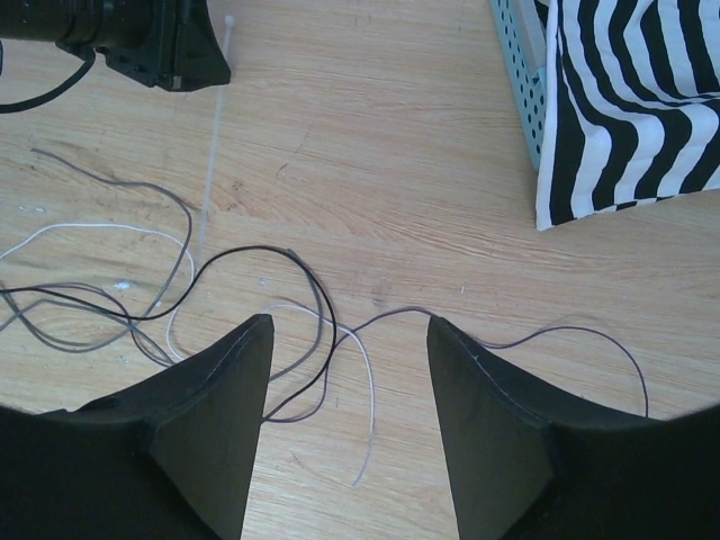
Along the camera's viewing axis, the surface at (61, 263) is 383mm out.
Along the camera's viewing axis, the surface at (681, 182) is 366mm out.
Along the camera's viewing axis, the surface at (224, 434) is 92mm out.
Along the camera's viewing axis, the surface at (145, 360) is 371mm out.
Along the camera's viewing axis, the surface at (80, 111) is 406mm out.
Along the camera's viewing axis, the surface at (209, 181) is 396mm out.
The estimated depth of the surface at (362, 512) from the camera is 352mm.
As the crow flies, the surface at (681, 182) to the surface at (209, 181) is 406mm.
